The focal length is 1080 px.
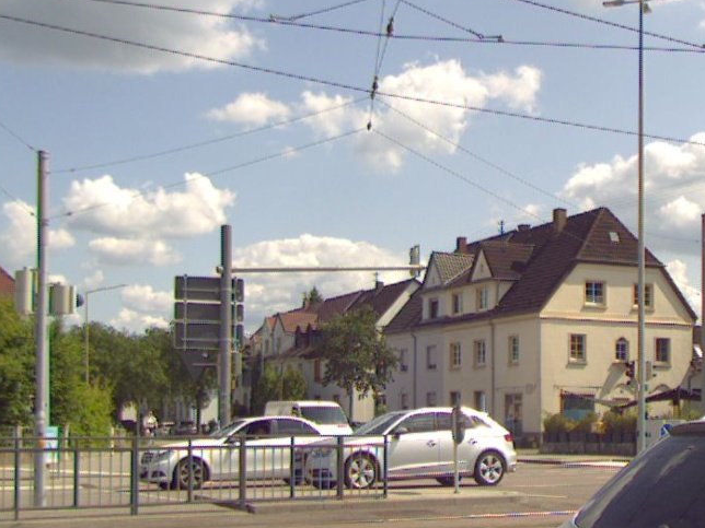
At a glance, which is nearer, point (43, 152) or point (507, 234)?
point (43, 152)

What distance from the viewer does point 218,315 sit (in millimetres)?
28294

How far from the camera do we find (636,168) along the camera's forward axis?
110 ft

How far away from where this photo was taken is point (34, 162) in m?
27.6

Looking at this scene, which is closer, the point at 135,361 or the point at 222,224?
the point at 222,224

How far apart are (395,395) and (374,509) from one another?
203 feet

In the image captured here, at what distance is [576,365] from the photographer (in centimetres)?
5909

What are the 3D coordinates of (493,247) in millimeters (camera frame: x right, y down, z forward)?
(8563, -939, 65061)

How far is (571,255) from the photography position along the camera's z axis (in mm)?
59687

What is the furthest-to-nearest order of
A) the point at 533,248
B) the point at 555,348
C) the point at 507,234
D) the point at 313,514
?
1. the point at 507,234
2. the point at 533,248
3. the point at 555,348
4. the point at 313,514

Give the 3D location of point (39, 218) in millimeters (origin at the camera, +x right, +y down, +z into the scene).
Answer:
(-7647, -1014, 27578)

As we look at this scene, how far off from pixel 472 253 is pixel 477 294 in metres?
2.52

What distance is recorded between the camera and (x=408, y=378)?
240ft

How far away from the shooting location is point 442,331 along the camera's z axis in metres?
68.8

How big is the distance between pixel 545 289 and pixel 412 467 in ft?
135

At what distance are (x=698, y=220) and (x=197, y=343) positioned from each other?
927 inches

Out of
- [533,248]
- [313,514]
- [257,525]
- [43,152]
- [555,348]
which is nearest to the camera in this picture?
[257,525]

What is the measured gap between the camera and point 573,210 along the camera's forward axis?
64.2m

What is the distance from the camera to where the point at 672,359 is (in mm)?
61678

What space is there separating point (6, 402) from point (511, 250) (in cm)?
3846

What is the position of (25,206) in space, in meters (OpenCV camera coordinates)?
(-7.49, -1.23, 25.84)

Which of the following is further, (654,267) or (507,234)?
(507,234)

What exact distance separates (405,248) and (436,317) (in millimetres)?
37613
